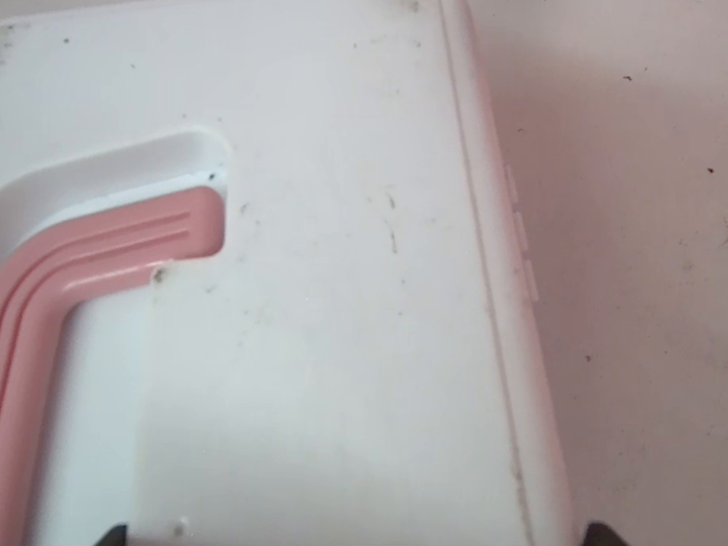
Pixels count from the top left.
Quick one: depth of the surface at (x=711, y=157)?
Close to 0.252 m.
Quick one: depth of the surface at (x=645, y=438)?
Close to 0.209 m.
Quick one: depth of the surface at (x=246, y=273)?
Close to 0.107 m.
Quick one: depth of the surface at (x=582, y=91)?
Close to 0.272 m.
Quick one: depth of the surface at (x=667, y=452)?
Close to 0.206 m.
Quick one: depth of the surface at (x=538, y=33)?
Close to 0.288 m.
